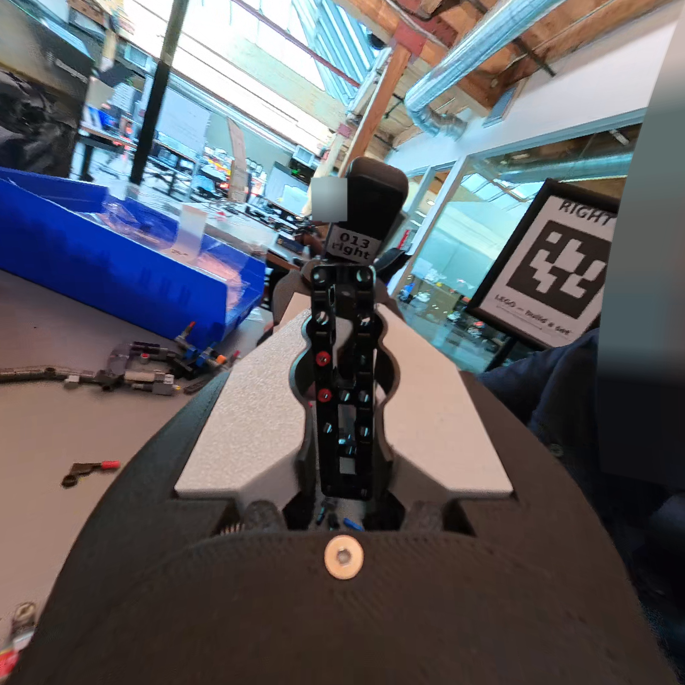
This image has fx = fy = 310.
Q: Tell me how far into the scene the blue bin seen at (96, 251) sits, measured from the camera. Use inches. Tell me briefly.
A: Approximately 14 inches.
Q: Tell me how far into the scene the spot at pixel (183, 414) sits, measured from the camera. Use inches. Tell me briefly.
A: Approximately 3 inches.
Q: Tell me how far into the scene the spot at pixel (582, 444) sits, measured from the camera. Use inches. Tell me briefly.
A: Approximately 14 inches.
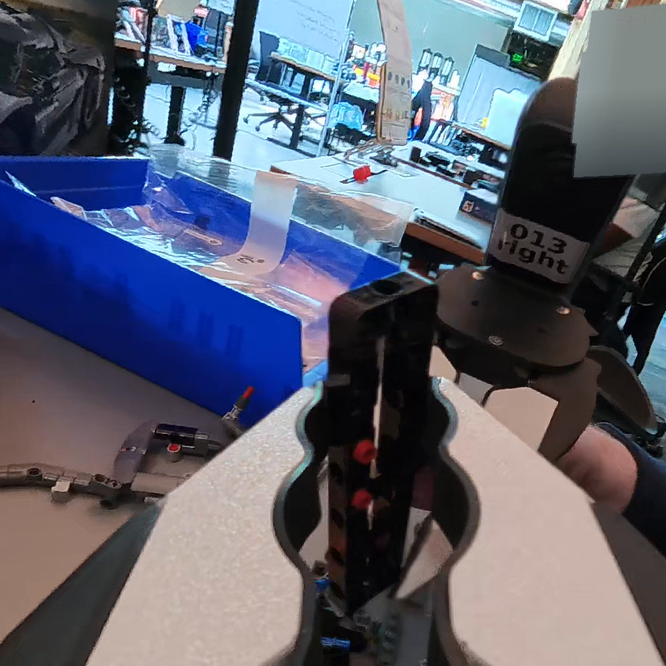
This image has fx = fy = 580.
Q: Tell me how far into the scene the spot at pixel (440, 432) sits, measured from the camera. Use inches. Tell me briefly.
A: Approximately 5 inches.
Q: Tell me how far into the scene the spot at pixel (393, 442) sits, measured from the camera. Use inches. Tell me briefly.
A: Approximately 5 inches.
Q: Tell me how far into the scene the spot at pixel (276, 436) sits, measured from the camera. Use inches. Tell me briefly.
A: Approximately 4 inches.
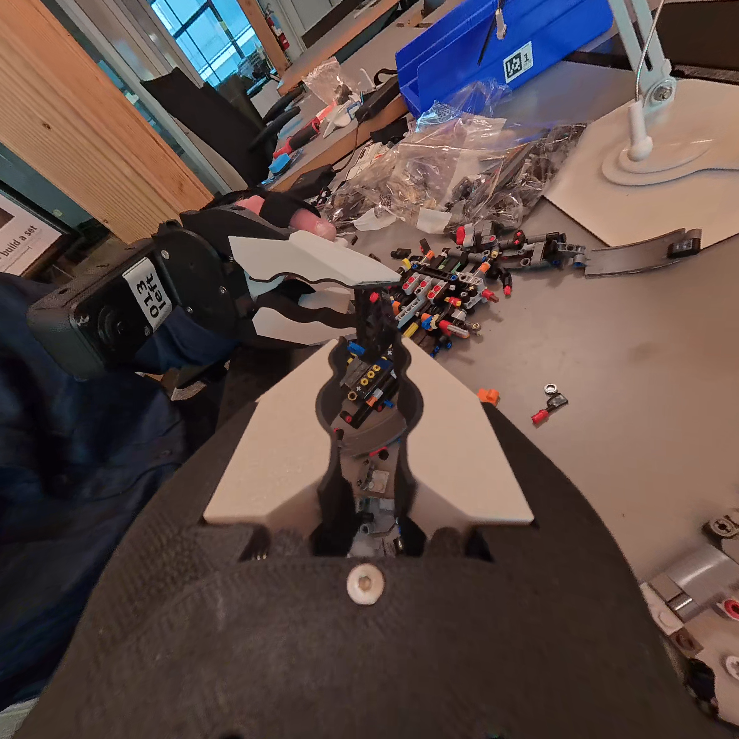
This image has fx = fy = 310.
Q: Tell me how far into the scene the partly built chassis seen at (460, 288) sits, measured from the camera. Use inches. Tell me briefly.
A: Approximately 11 inches.
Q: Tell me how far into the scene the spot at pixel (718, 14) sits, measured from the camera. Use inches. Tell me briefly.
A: Approximately 14 inches.
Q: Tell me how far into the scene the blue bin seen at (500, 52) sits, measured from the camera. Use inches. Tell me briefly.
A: Approximately 18 inches.
